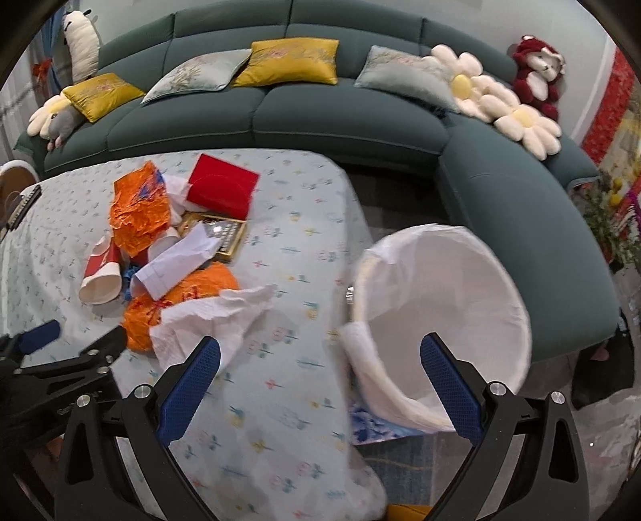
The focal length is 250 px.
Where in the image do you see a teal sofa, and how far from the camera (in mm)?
(341,116), 713 mm

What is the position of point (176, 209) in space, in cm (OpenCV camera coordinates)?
(-20.0, -8.1, 29.1)

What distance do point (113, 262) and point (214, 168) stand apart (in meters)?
0.177

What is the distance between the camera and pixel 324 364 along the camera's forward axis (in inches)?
8.98

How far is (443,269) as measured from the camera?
1.129 ft

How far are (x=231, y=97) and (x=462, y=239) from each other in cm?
89.7

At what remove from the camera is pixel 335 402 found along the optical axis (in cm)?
20.8

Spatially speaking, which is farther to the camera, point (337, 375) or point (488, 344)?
point (488, 344)

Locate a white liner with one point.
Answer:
(441, 317)

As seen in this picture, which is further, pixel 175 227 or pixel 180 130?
pixel 180 130

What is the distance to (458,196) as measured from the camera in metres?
0.646

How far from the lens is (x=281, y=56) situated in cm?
73.6

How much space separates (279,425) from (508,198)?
2.370 ft

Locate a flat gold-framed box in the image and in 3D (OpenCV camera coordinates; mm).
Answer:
[224, 235], at (-121, -41, 290)

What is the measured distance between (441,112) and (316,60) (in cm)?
56.0

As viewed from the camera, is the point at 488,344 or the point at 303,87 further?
the point at 303,87

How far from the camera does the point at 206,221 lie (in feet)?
0.984

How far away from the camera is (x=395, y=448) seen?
519 millimetres

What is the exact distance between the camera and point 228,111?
692mm

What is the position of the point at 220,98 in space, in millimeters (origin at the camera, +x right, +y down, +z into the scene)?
(-380, -628, 706)
